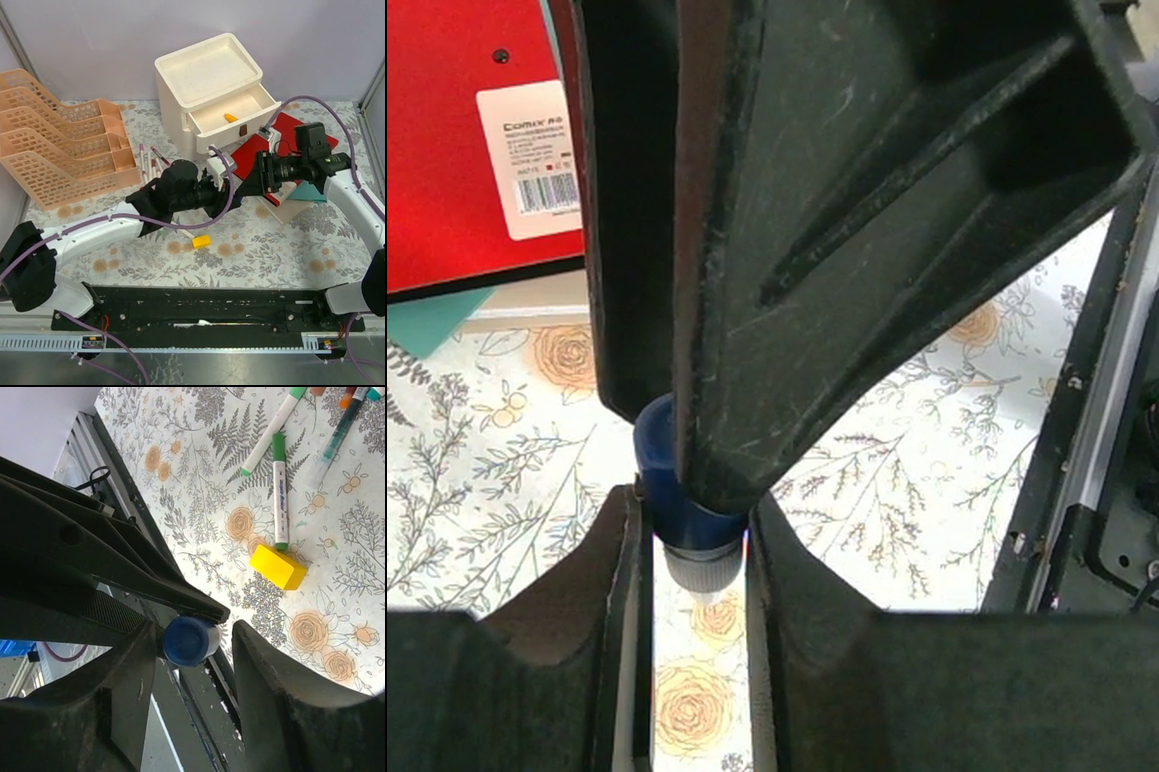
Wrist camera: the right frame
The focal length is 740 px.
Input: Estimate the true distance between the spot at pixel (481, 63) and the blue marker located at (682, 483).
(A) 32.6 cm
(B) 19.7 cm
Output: (A) 32.6 cm
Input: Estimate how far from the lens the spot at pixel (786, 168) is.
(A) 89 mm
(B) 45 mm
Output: (A) 89 mm
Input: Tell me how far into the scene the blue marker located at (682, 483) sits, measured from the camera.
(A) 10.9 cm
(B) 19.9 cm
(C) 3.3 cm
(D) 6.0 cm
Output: (A) 10.9 cm
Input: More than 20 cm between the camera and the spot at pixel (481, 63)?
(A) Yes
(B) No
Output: (A) Yes
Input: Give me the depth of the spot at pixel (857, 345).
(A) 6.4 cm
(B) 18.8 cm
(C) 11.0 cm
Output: (C) 11.0 cm
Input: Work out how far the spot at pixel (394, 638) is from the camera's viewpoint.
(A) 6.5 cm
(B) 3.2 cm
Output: (B) 3.2 cm
